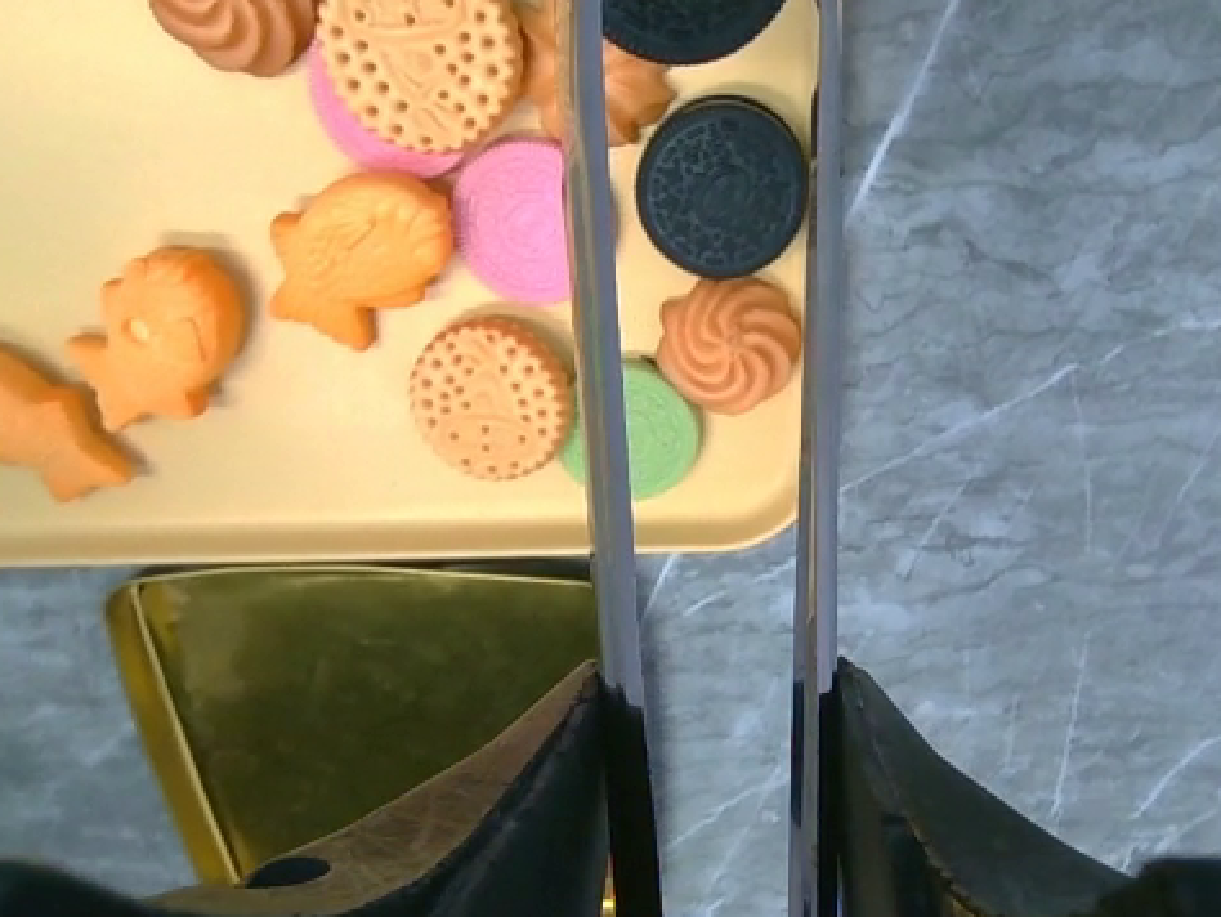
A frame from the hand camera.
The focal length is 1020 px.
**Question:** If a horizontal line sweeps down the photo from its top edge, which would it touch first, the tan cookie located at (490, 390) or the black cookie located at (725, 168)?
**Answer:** the black cookie

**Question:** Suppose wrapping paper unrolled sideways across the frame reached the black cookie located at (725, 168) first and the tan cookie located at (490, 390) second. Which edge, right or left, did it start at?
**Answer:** right

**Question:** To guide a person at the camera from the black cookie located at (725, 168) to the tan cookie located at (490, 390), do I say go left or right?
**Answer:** left

